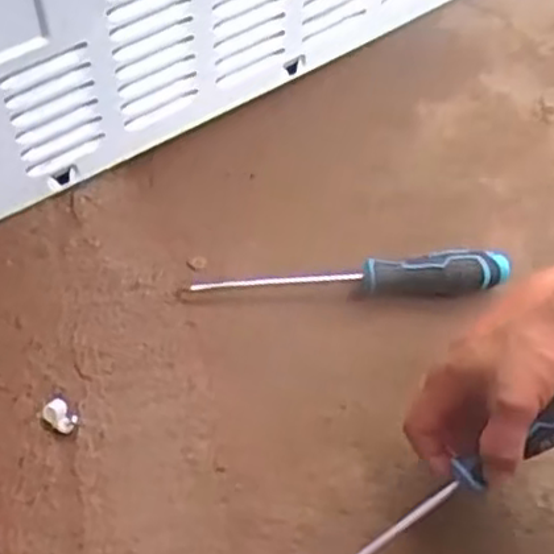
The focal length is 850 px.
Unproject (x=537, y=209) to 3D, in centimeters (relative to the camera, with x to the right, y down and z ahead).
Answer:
(22.2, -6.0, 76.3)

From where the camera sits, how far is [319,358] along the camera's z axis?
0.686m

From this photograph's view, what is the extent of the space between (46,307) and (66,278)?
2.8 centimetres

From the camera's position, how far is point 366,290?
0.698 metres

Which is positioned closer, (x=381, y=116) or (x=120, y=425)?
(x=120, y=425)

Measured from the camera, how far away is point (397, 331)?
69.8 cm

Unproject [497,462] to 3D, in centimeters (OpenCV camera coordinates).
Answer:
(13.3, 11.3, 54.8)

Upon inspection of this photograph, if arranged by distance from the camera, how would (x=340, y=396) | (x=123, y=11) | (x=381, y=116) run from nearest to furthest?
(x=123, y=11), (x=340, y=396), (x=381, y=116)

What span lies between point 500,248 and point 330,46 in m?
0.235

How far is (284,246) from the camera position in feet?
2.373

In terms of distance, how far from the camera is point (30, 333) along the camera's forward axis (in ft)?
2.110

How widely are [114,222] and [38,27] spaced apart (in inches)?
7.04

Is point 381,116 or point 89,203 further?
point 381,116

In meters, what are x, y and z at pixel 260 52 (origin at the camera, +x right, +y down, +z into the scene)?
(-0.015, -0.194, 0.728)

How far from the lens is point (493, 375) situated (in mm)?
543

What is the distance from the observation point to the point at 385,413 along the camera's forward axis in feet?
2.199

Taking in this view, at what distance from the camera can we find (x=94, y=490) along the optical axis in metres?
0.599

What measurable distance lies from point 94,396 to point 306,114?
315 mm

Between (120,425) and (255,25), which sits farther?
(255,25)

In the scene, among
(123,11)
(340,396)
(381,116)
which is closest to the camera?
(123,11)

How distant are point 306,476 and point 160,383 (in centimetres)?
12.8

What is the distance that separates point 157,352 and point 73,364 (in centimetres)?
6.6

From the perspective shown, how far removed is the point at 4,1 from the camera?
0.536m
